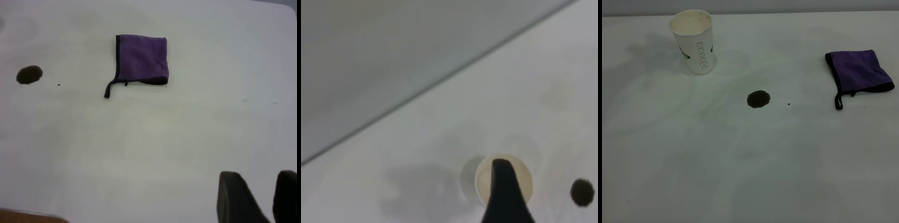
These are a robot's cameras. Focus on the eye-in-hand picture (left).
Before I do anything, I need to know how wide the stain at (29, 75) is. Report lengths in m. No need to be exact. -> 0.05
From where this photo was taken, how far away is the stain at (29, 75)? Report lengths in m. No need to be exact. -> 0.57
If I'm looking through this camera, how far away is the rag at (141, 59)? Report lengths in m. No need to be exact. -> 0.59
